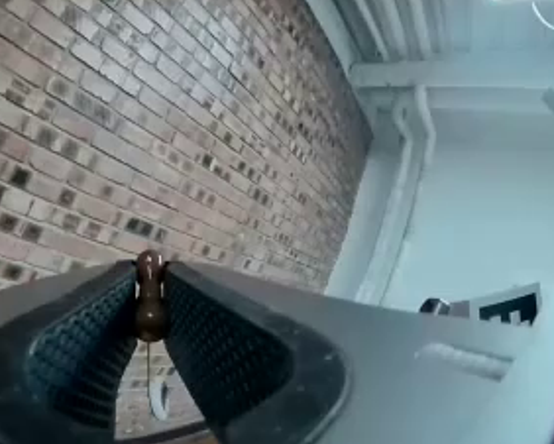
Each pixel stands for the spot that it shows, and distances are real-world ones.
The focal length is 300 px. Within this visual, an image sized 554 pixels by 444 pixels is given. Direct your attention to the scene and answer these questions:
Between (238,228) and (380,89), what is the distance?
155.4 cm

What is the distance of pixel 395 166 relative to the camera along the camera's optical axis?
2.682 m

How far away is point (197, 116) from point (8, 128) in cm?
61.0

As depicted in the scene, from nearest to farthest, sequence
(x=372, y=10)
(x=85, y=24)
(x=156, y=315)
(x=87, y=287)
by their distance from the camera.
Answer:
1. (x=87, y=287)
2. (x=156, y=315)
3. (x=85, y=24)
4. (x=372, y=10)

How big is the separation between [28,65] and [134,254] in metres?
0.654

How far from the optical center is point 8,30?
0.363 meters

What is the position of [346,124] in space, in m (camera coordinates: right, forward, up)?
(0.511, 2.124, 0.643)

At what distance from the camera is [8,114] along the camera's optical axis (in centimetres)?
43.9

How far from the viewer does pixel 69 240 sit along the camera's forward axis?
26.96 inches

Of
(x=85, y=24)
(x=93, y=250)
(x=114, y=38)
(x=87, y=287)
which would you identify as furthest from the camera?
(x=93, y=250)

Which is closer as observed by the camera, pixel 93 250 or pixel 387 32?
pixel 93 250

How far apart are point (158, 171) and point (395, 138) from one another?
2.365 meters

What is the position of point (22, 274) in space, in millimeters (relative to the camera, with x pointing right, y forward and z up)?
(-617, 599, -186)

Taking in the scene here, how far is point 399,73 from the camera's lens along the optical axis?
190.2cm

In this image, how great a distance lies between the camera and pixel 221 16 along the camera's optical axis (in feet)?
2.936

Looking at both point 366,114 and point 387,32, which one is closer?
point 387,32

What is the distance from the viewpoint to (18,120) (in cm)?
46.4

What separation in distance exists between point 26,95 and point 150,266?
673 millimetres

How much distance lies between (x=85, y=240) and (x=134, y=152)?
0.296 meters

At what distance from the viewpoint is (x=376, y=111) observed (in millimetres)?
2574

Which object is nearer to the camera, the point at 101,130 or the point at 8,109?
the point at 8,109

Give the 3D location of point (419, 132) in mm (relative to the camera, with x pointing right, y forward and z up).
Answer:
(1195, 2492, 647)

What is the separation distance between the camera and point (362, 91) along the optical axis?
218.5 centimetres
